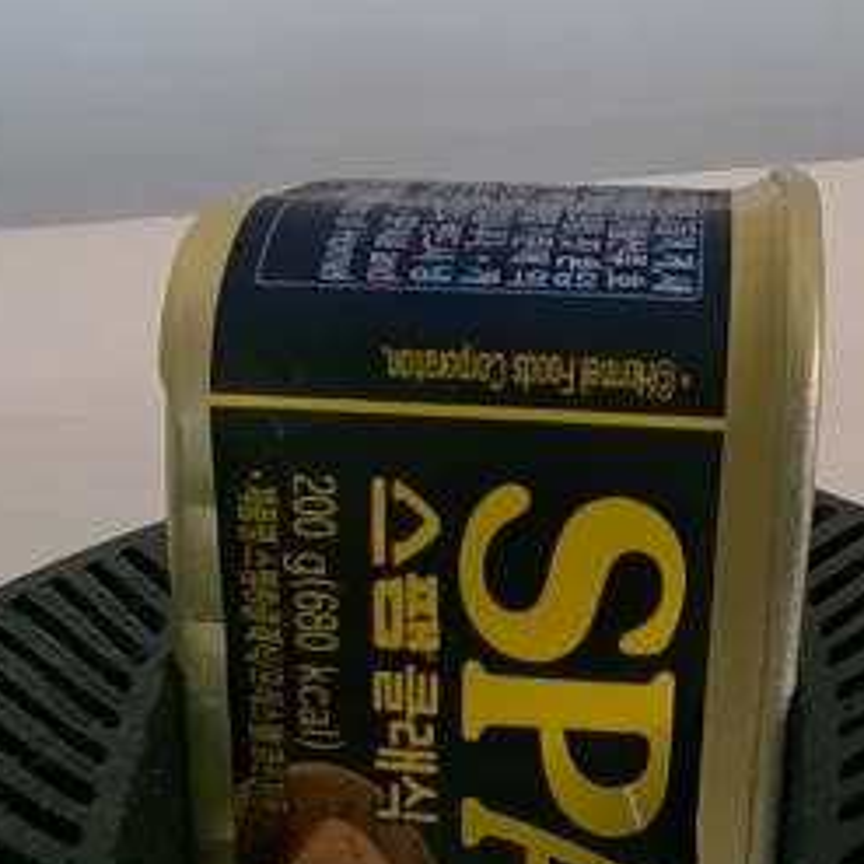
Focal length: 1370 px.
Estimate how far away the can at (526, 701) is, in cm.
10.4
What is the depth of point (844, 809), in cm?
9.1
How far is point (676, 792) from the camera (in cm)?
10.3
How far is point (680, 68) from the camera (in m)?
0.399
